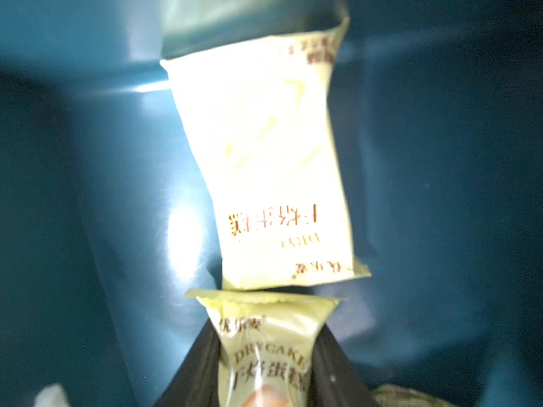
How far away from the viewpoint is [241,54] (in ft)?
0.205

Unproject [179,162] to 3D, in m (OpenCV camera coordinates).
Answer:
(-0.035, -0.014, 0.084)

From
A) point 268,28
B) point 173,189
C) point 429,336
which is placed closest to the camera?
point 268,28

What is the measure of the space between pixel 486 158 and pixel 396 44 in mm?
54

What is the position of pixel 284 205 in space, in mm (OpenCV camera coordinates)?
(4, 0, 71)

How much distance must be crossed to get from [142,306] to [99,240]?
3.1 centimetres

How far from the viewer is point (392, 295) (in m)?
0.100

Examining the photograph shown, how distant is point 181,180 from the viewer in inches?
3.35

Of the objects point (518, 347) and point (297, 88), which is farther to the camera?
point (518, 347)

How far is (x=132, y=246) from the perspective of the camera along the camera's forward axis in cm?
8.8

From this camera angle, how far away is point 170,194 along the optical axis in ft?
0.281

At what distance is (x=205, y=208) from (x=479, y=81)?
0.359ft

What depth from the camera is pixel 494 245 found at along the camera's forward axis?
0.100m

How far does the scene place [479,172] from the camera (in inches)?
3.65

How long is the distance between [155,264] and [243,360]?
0.160 feet

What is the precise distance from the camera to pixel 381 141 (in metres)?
0.087

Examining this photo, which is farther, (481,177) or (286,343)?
(481,177)
